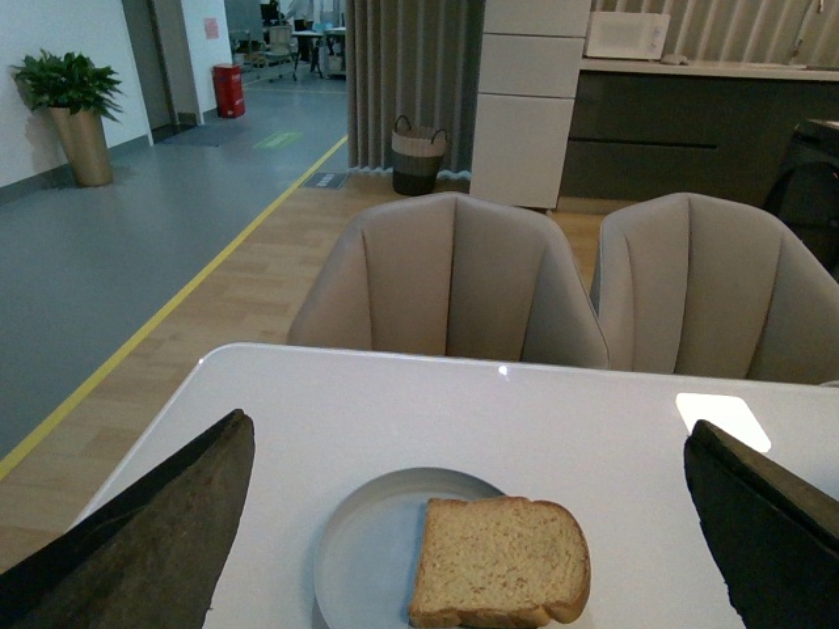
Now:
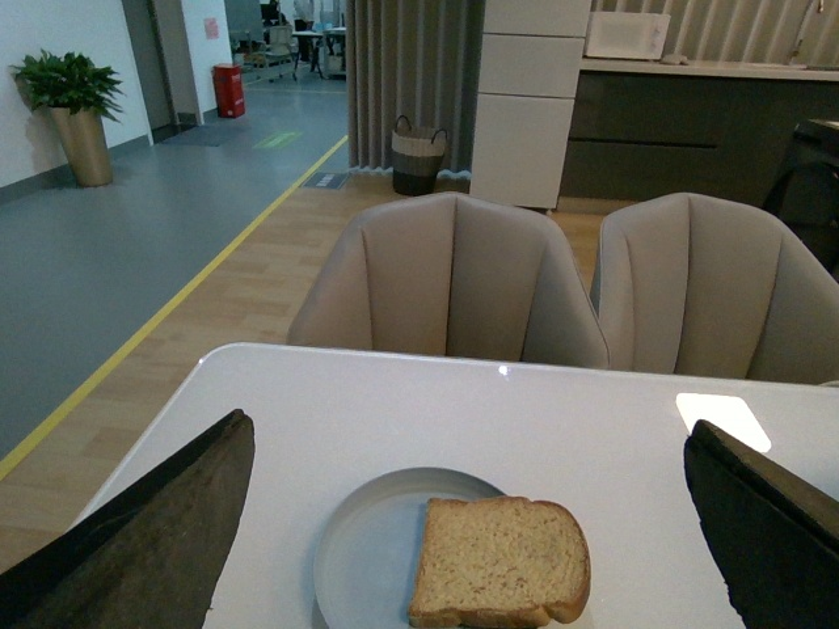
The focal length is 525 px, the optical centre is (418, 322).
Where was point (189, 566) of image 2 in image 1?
on the gripper
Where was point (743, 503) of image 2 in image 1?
on the gripper
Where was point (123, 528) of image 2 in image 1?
on the gripper
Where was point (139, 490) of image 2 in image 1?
on the gripper
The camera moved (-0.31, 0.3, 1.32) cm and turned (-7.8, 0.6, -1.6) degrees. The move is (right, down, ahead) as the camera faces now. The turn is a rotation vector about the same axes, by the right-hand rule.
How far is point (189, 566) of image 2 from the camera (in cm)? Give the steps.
In image 1: it moves with the camera, so can't triangulate
Depth by eye ≈ 7.8 cm
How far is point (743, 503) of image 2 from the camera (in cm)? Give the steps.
In image 1: it moves with the camera, so can't triangulate
Depth by eye ≈ 8.2 cm
